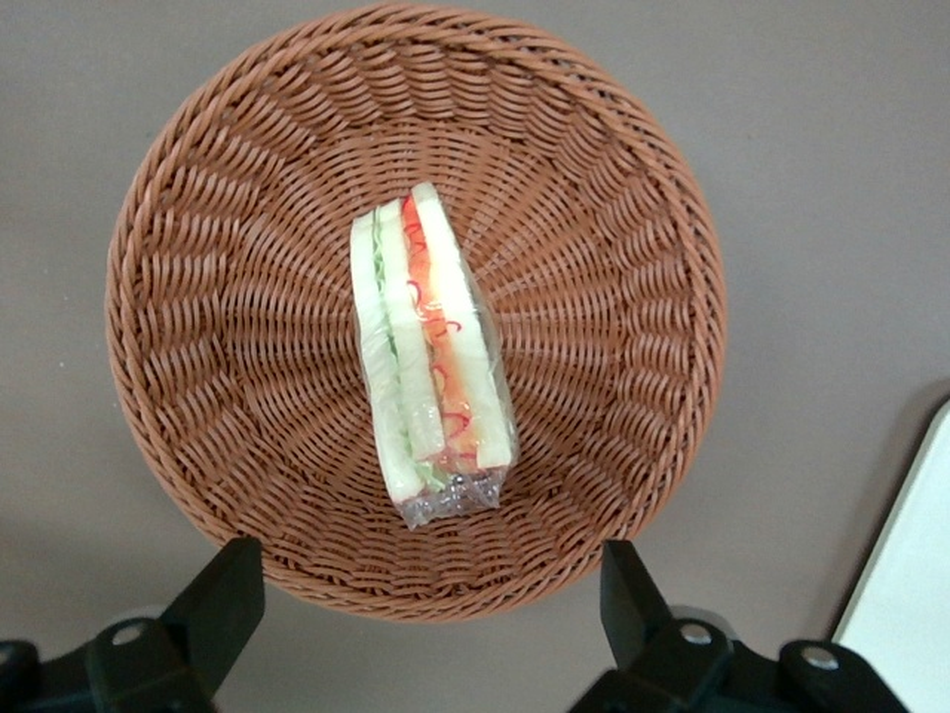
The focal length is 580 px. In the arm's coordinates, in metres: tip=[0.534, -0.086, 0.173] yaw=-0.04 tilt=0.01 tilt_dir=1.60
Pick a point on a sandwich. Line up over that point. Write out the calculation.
Sandwich: at (428, 358)
Where the gripper would land: (444, 493)
Offset right in the image ≈ -0.007 m
Offset up in the image ≈ 0.045 m
Image right, in the arm's axes = (cos(yaw), sin(yaw)) = (cos(-0.04), sin(-0.04)) = (0.999, -0.040)
Image up, in the arm's axes = (-sin(yaw), cos(yaw)) = (0.040, 0.999)
Move = offset right · image right + offset up · image up = -0.007 · (0.999, -0.040) + 0.045 · (0.040, 0.999) = (-0.005, 0.045) m
New position = tip + move = (0.534, -0.086) + (-0.005, 0.045) = (0.529, -0.041) m
Length of the move = √((-0.005)² + 0.045²) = 0.045 m
Lined up already (within 0.02 m)? 0.045 ≥ 0.02, so no
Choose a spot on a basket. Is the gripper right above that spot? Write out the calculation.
Basket: at (193, 238)
Where the gripper would land: (444, 493)
Offset right in the image ≈ -0.127 m
Offset up in the image ≈ 0.096 m
Image right, in the arm's axes = (cos(yaw), sin(yaw)) = (cos(-0.04), sin(-0.04)) = (0.999, -0.040)
Image up, in the arm's axes = (-sin(yaw), cos(yaw)) = (0.040, 0.999)
Move = offset right · image right + offset up · image up = -0.127 · (0.999, -0.040) + 0.096 · (0.040, 0.999) = (-0.123, 0.101) m
New position = tip + move = (0.534, -0.086) + (-0.123, 0.101) = (0.411, 0.015) m
Length of the move = √((-0.123)² + 0.101²) = 0.159 m
Lined up (within 0.02 m)? 0.159 ≥ 0.02, so no
